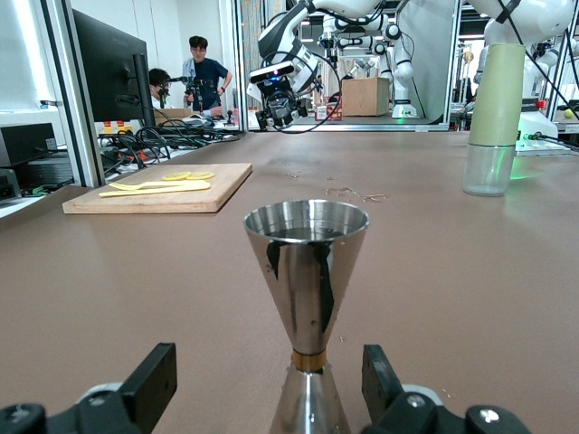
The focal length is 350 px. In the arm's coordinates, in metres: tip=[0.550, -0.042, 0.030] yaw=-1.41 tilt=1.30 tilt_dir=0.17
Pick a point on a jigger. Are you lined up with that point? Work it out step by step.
Jigger: at (306, 241)
Going straight down, the gripper lands at: (270, 353)
Gap right in the picture ~ 0.017 m
Gap up in the picture ~ -0.030 m, ignoring height (the point only appears above the landing spot because of the viewpoint)
Picture right, in the arm's axes = (cos(yaw), sin(yaw)) = (cos(-1.41), sin(-1.41)) = (0.160, -0.987)
Picture up, in the arm's axes = (-sin(yaw), cos(yaw)) = (0.987, 0.160)
Move = gap right * picture right + gap up * picture up = 0.017 * (0.160, -0.987) + (-0.030) * (0.987, 0.160) = (-0.027, -0.022) m
Goal = tip + move = (0.550, -0.042) + (-0.027, -0.022) = (0.523, -0.064) m
Distance to move = sqrt((-0.027)**2 + (-0.022)**2) = 0.035 m
Lined up (within 0.02 m)? 0.035 >= 0.02, so no
